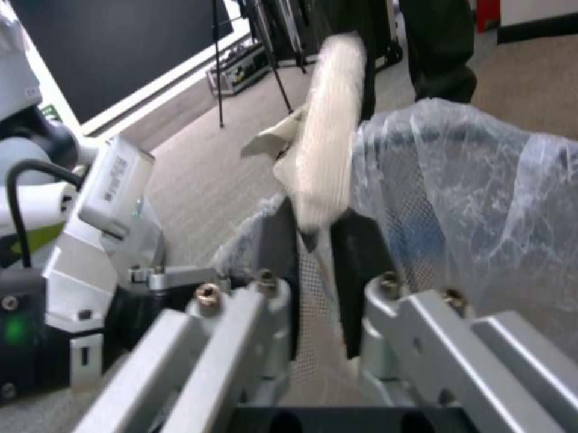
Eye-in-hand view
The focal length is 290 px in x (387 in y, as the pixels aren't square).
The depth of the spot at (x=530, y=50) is 896 millimetres.
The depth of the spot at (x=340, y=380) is 473 millimetres.
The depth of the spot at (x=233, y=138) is 1667 millimetres.
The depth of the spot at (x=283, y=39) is 2195 millimetres.
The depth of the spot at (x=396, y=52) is 1439 millimetres.
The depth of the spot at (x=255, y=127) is 1617 millimetres.
